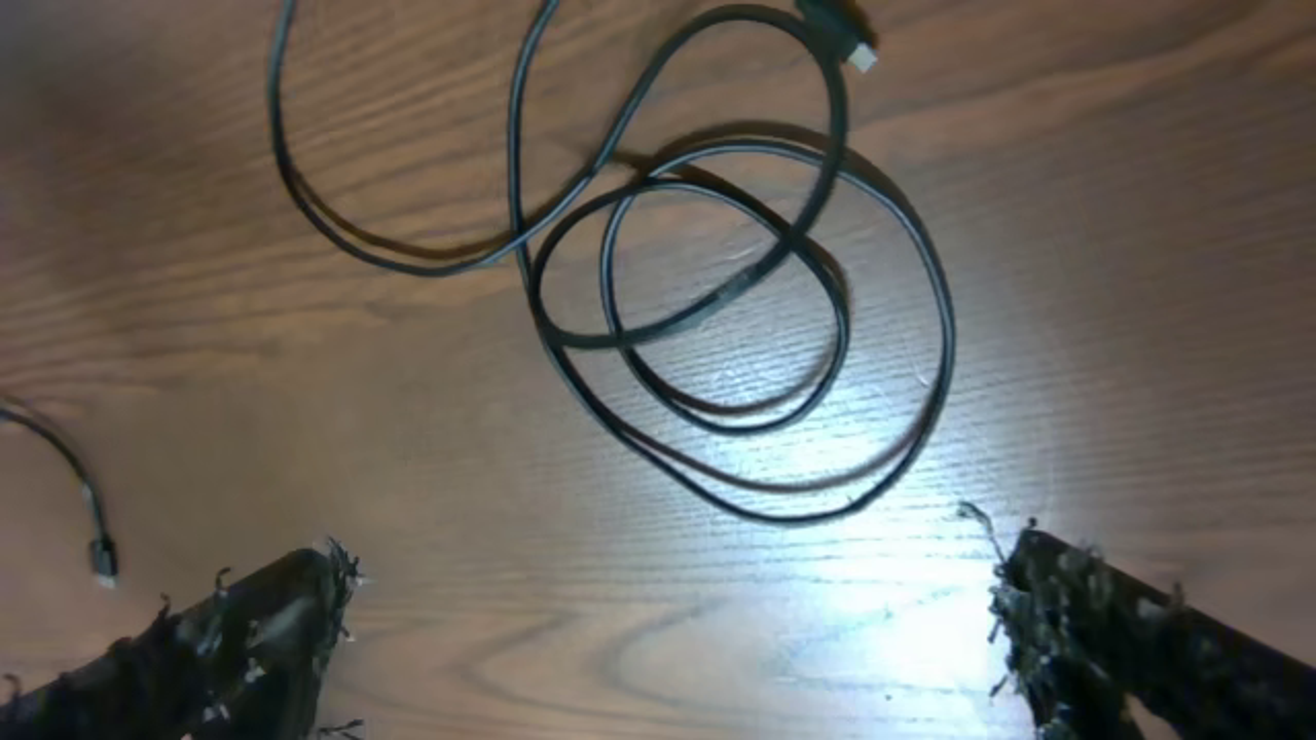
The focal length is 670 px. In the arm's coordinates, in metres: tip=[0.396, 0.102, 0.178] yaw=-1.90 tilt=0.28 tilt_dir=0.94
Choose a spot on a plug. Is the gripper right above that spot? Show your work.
Plug: pixel (856, 38)
Spot straight below the gripper: (781, 301)
Gap right in the picture: about 0.020 m
Gap up in the picture: about 0.093 m
Picture right, in the arm's axes = (cos(yaw), sin(yaw)) = (cos(-1.90), sin(-1.90)) = (-0.323, -0.946)
Picture up, in the arm's axes = (-sin(yaw), cos(yaw)) = (0.946, -0.323)
Move = gap right * picture right + gap up * picture up = 0.020 * (-0.323, -0.946) + 0.093 * (0.946, -0.323) = (0.082, -0.049) m
Goal = tip + move = (0.396, 0.102) + (0.082, -0.049) = (0.478, 0.053) m
Distance to move = sqrt(0.082^2 + (-0.049)^2) = 0.096 m
Lined up (within 0.02 m)? 0.096 >= 0.02, so no
